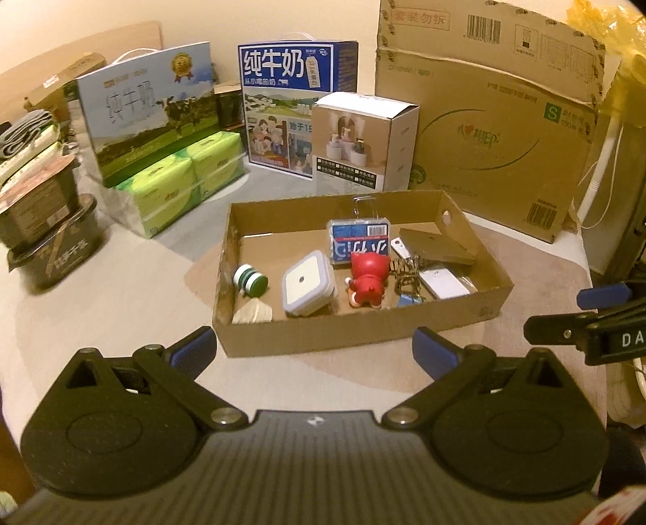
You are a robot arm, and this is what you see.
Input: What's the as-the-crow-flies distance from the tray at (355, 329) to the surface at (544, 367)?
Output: Measured in 3D, the distance from the tray at (355, 329) to the surface at (544, 367) is 22.3cm.
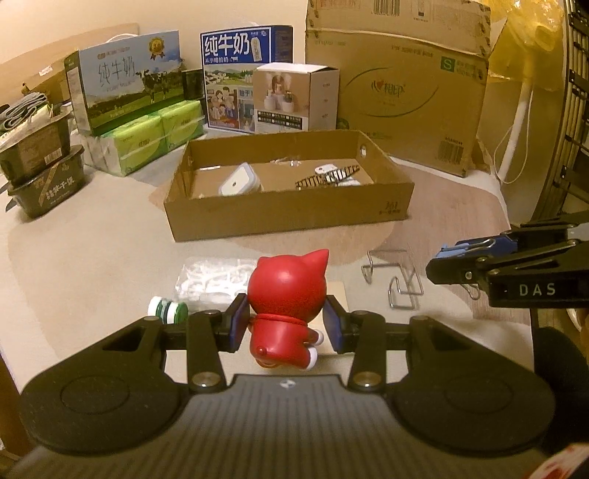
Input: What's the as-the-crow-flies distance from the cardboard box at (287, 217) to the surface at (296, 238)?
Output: Measured in 3D, the distance from the cardboard box at (287, 217) to the surface at (296, 238) is 2.9cm.
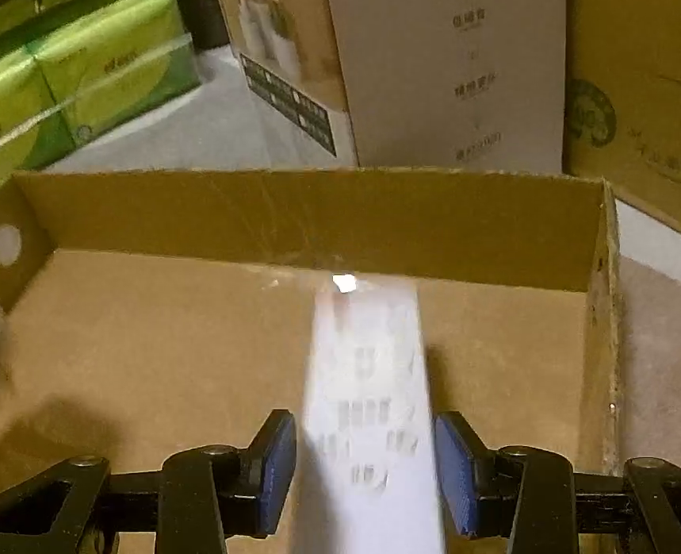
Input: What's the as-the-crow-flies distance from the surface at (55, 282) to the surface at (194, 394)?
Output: Measured in 3D, the distance from the surface at (55, 282) to the surface at (194, 394) is 14.3cm.
